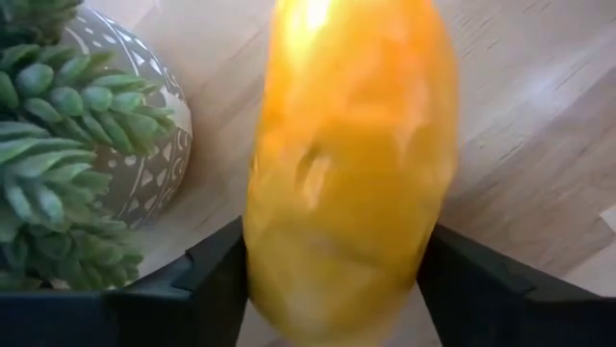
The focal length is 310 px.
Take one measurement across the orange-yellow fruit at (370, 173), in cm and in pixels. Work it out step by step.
Real span ~ 5.4 cm
Endpoints: (248, 173), (454, 173)
Apparent span = 454 - 248 = 206 px
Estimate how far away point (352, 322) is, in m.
0.086
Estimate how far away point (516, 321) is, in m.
0.059
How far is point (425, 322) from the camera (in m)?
0.122
